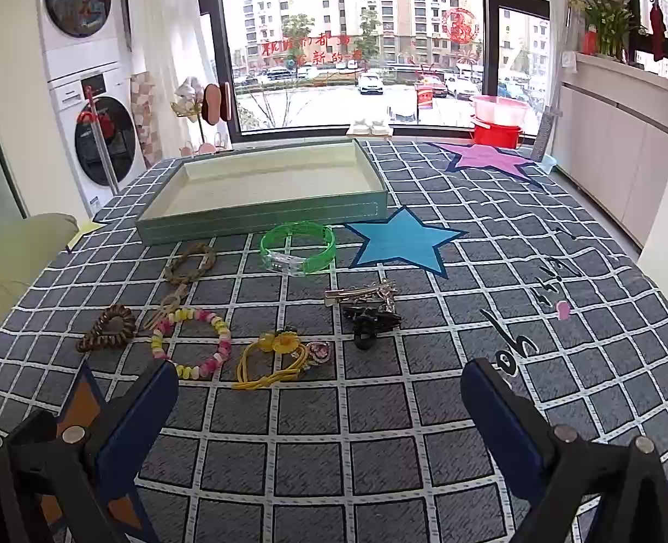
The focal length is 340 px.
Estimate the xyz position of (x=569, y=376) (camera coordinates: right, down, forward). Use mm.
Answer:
(173, 76, 192)

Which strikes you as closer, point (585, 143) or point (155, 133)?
point (585, 143)

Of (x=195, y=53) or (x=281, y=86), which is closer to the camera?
(x=195, y=53)

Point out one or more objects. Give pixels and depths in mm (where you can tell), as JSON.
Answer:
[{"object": "yellow flower tie", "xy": [275, 358]}, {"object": "green bangle", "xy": [299, 247]}, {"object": "shallow tray", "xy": [267, 216], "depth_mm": 348}, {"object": "large window", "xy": [355, 13]}, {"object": "black clip", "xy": [371, 320], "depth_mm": 233}]

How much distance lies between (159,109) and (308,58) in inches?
38.97

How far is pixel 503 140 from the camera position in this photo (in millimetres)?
1695

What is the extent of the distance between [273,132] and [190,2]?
1.083 metres

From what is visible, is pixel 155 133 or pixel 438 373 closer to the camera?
pixel 438 373

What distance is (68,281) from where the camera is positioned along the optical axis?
1.005 ft

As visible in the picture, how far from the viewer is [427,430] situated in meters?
0.178

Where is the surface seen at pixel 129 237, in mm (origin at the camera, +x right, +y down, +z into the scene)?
(-264, -43, 375)

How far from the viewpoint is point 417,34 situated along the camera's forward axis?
1.667 meters

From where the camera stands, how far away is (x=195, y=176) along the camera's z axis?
0.502m

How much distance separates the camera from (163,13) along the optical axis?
1.393 m

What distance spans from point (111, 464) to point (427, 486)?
0.514 feet

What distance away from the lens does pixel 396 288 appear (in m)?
0.275

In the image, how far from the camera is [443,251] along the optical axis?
1.042 ft

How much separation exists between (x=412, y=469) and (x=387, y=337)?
0.099m
